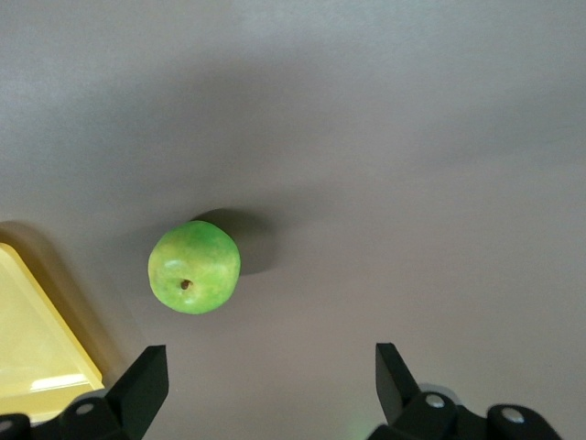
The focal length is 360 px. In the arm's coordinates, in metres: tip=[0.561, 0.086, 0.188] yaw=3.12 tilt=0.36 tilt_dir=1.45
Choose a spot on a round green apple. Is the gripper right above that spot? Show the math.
Round green apple: at (194, 261)
Where the gripper would land: (288, 192)
Offset right in the picture ≈ -0.075 m
Offset up in the picture ≈ -0.034 m
Picture right, in the arm's axes = (cos(yaw), sin(yaw)) = (cos(3.12), sin(3.12)) = (-1.000, 0.022)
Picture up, in the arm's axes = (-sin(yaw), cos(yaw)) = (-0.022, -1.000)
Move = offset right * picture right + offset up * picture up = -0.075 * (-1.000, 0.022) + (-0.034) * (-0.022, -1.000) = (0.076, 0.032) m
New position = tip + move = (0.561, 0.086) + (0.076, 0.032) = (0.637, 0.118) m
Length of the move = sqrt(0.076^2 + 0.032^2) = 0.082 m
Lined up (within 0.02 m)? 0.082 >= 0.02, so no
